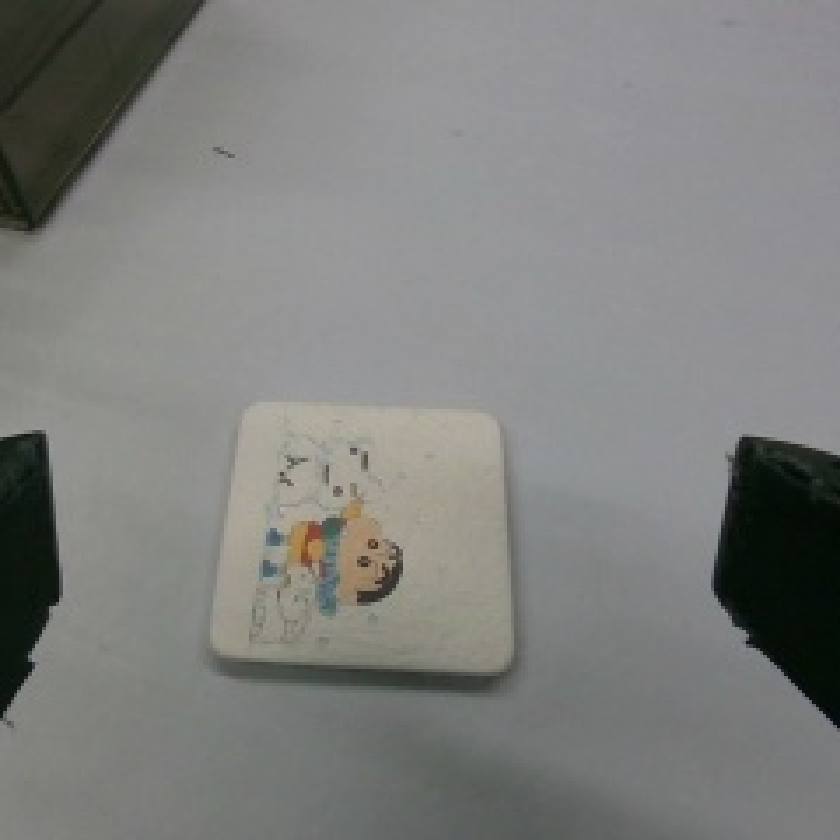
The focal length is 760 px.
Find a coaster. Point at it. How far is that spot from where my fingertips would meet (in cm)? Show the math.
Where the fingertips would meet: at (377, 463), depth ≈ 11.2 cm
Coaster: at (362, 582), depth ≈ 14.8 cm
Forward = object depth - fingertip depth = 14.8 - 11.2 = 3.6 cm
Right of the fingertips ≈ 0.0 cm
Down from the fingertips ≈ 2.5 cm
Total distance = sqrt(forward^2 + right^2 + down^2) = sqrt(3.6^2 + 0.0^2 + 2.5^2) = 4.4 cm
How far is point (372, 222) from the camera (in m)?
0.210
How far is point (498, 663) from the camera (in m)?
0.140
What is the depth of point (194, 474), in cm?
16.9
